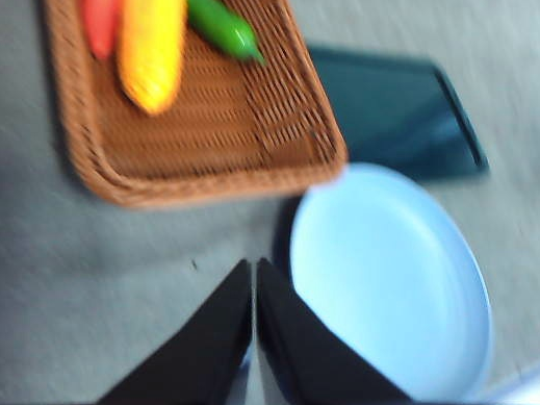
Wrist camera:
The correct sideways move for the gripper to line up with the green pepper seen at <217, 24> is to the left.
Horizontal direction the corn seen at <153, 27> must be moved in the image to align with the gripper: right.
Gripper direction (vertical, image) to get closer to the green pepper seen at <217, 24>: up.
